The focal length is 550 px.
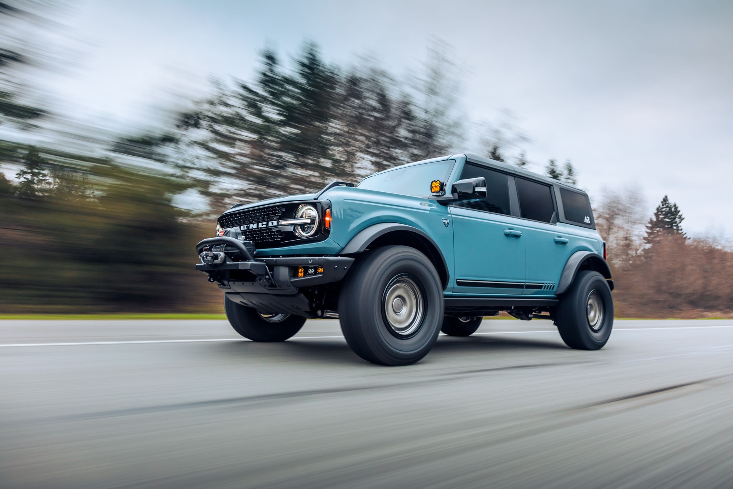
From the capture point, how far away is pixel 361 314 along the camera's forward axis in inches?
154

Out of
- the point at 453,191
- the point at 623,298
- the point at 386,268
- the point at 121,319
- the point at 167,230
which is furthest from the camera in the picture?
the point at 623,298

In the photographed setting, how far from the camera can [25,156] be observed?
9.34 m

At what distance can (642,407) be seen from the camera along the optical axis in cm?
308

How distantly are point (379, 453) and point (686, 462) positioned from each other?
122 cm

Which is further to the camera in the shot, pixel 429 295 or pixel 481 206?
pixel 481 206

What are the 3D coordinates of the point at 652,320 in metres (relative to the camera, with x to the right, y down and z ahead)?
(7.41, 1.98, 14.22)

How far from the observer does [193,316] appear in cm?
910

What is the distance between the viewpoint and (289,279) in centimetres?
399

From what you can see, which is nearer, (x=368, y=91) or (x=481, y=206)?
(x=481, y=206)

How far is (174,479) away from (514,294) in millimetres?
4382

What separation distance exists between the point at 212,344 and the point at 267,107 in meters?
10.4

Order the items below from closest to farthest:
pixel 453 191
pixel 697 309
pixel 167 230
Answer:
pixel 453 191 < pixel 167 230 < pixel 697 309

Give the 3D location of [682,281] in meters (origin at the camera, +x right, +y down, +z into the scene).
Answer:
(20.07, 2.38, 34.86)

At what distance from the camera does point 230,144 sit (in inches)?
528

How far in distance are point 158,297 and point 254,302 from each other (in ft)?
22.9

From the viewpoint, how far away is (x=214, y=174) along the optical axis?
12.8 metres

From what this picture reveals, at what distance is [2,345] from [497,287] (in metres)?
4.37

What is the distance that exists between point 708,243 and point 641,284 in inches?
353

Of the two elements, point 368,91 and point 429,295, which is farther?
point 368,91

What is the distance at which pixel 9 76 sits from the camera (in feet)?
30.2

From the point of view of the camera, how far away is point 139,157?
10.5 metres

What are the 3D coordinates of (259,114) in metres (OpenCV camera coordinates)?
(-2.76, -3.36, 14.19)
